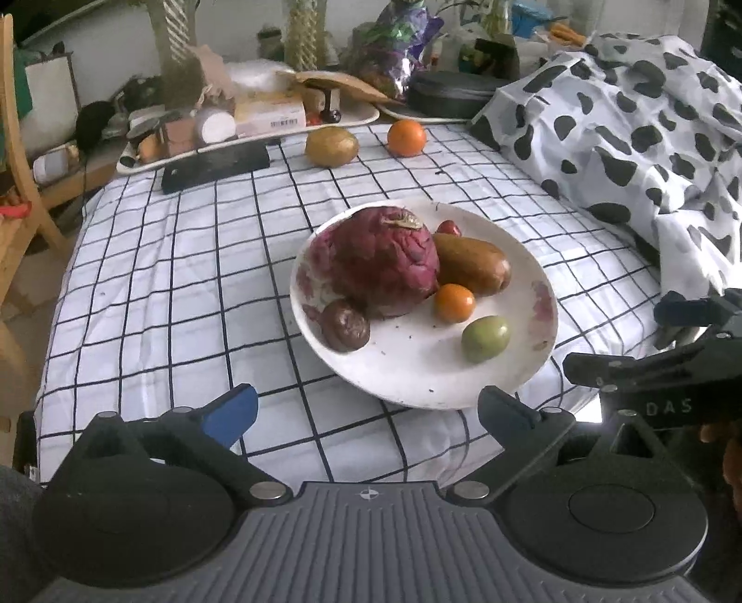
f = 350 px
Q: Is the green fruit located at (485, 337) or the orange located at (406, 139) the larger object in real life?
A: orange
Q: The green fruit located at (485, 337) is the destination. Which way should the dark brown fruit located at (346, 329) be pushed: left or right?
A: right
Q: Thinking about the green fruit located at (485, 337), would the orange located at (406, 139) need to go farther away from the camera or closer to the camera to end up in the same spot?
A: closer
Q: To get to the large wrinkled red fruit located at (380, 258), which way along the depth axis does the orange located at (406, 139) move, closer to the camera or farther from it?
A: closer
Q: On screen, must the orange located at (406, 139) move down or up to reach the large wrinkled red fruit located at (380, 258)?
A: down
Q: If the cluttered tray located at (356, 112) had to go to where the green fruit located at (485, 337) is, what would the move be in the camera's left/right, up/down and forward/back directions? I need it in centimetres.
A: right by 9.8, down by 35.2, back by 29.4
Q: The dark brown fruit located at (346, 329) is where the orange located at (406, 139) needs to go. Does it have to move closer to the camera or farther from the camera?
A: closer
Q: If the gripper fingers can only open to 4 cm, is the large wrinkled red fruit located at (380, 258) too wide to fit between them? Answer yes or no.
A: Yes.
